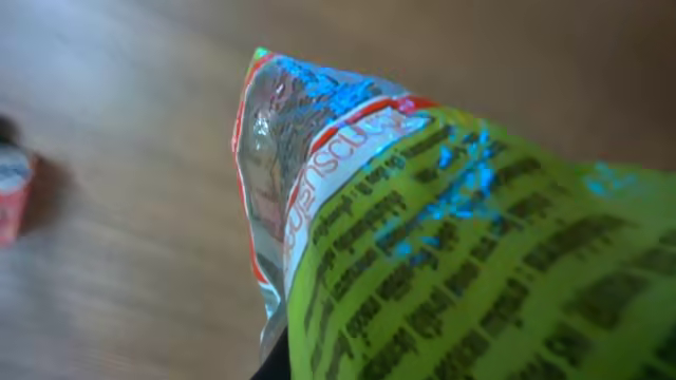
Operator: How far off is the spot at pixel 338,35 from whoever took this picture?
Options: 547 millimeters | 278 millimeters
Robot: 278 millimeters
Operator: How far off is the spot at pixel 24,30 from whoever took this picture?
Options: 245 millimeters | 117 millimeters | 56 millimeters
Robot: 245 millimeters
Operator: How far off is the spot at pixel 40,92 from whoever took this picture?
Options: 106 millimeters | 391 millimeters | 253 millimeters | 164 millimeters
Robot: 253 millimeters
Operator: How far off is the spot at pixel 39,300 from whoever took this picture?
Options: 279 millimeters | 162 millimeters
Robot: 279 millimeters
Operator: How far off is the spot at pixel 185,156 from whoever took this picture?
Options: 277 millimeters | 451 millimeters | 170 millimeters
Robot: 277 millimeters
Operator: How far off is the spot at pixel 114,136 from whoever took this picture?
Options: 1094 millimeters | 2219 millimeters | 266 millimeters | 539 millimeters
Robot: 266 millimeters
